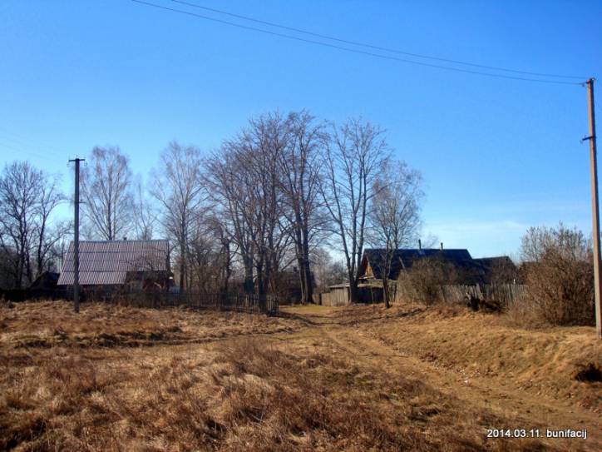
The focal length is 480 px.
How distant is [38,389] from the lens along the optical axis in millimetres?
7691

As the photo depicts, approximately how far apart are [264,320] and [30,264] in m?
41.9

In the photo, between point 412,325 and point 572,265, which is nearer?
point 572,265

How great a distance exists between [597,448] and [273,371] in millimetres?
5207

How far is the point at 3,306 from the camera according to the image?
86.2 ft

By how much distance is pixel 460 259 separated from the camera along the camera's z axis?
176 feet

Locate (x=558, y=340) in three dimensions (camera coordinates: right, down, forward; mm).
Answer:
(6189, 2739, 11547)

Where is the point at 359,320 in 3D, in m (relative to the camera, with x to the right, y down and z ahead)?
(3.65, 5.85, 29.88)

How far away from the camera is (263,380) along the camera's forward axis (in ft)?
26.6

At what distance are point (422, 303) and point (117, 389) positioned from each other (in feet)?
74.8

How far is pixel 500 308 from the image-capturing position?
19.4 metres

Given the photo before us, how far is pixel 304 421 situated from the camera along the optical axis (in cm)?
619

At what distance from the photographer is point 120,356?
12602mm

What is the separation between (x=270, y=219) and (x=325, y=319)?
824 cm

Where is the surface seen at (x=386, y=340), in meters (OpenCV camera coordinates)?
(3.47, 4.67, 19.56)

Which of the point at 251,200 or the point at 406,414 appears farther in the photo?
the point at 251,200

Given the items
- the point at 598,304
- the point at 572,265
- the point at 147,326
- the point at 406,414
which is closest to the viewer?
the point at 406,414

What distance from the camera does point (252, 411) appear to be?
21.5 feet

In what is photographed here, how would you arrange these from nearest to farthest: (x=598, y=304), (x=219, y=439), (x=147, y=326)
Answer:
(x=219, y=439), (x=598, y=304), (x=147, y=326)

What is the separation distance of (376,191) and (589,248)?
25887mm

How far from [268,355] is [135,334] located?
8.83 meters

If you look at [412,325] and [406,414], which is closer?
[406,414]

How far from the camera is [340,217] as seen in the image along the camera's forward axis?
42.8 metres
